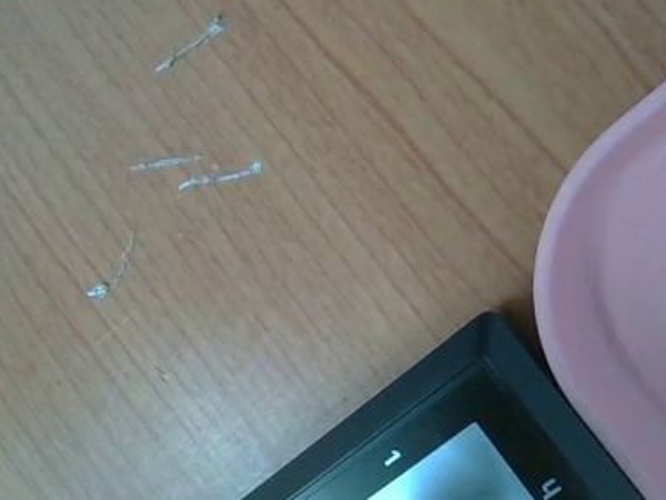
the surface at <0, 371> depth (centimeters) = 17.6
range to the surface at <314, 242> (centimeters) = 14.7
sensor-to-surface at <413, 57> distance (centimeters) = 14.1
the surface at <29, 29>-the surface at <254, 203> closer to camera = surface at <254, 203>
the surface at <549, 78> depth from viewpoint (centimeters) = 13.1
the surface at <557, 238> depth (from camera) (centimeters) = 11.6
